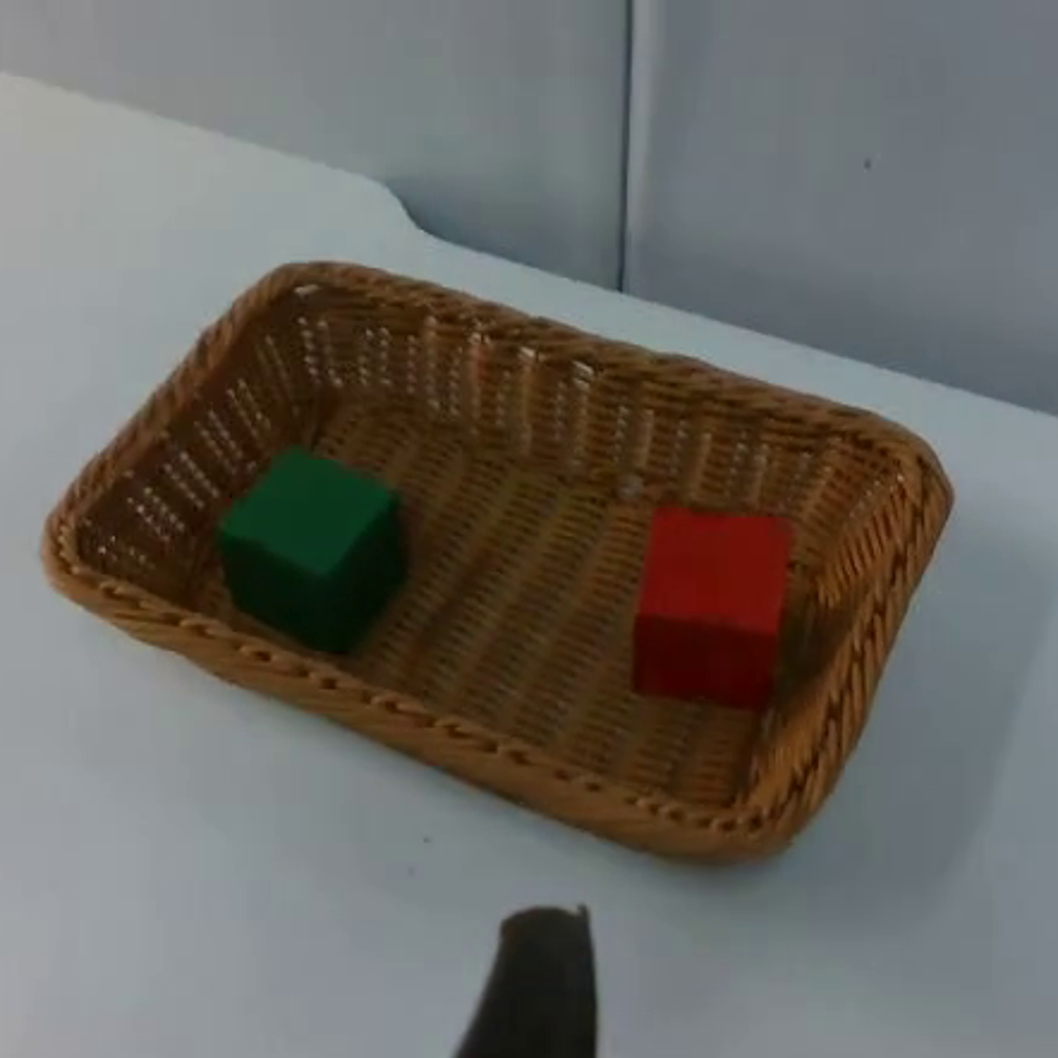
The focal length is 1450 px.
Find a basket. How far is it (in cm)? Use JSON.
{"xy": [453, 743], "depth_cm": 46.4}
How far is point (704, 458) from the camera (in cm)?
57.1
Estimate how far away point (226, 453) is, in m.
0.59
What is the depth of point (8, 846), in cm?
52.3
